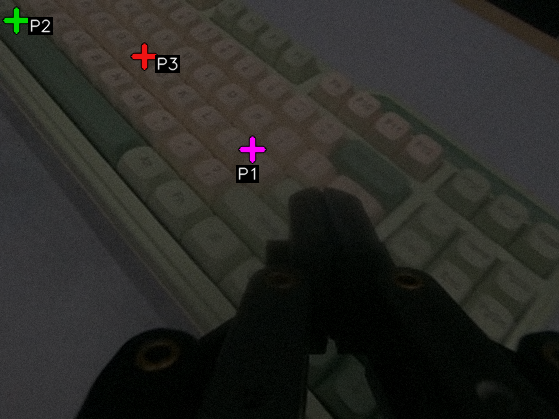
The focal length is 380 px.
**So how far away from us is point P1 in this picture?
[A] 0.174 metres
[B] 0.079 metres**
A

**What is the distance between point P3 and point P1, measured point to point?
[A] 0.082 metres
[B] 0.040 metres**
A

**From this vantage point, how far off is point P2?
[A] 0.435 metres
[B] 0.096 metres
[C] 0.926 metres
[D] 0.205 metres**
D

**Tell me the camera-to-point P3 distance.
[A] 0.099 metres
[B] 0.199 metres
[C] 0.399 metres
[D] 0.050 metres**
B

